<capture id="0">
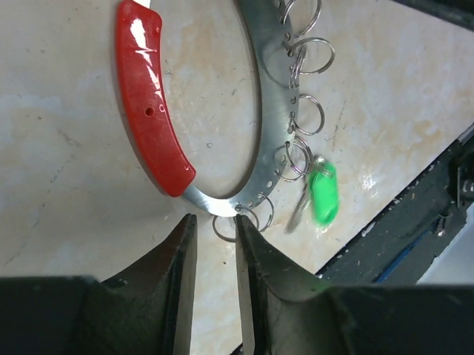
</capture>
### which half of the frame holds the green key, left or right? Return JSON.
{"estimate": "right"}

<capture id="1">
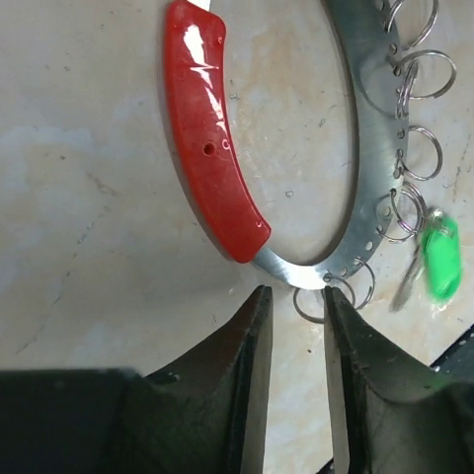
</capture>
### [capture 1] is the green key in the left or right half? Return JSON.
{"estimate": "right"}

